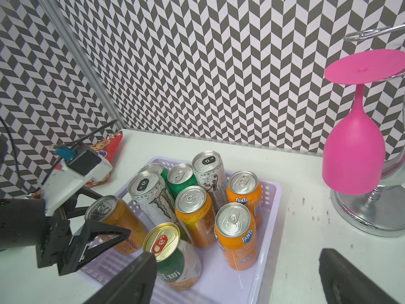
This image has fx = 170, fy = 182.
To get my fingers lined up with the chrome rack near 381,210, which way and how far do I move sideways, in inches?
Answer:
From here, 11.9in right.
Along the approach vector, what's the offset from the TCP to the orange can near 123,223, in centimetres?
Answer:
About 16.8cm.
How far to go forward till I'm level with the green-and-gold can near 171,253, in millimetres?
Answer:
About 93mm, forward only.
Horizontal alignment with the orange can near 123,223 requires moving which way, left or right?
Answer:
left
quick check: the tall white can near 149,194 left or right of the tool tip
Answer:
My answer: left.
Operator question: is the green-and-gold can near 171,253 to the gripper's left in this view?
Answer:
yep
